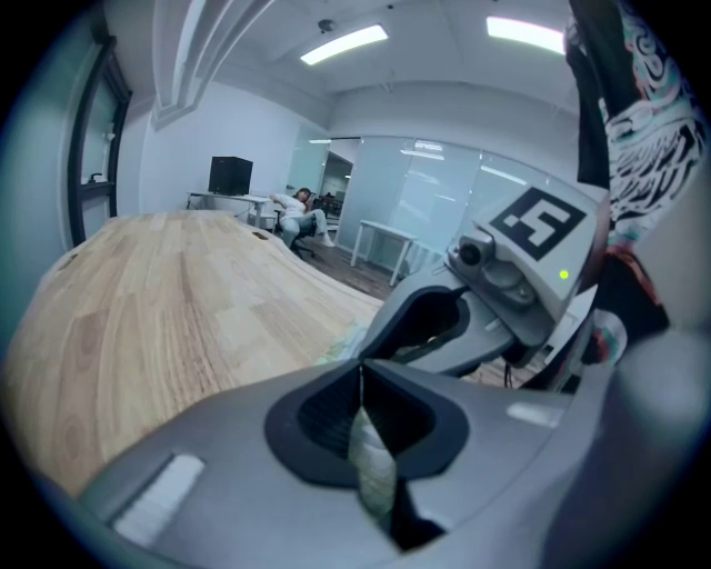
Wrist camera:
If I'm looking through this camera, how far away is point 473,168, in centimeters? ~202.3 cm
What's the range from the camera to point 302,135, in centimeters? ~281.4 cm
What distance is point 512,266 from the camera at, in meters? ~0.093 m
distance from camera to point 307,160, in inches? ~127.0 in
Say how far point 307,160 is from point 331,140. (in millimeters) ~888 mm
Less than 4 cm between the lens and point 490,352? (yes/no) no
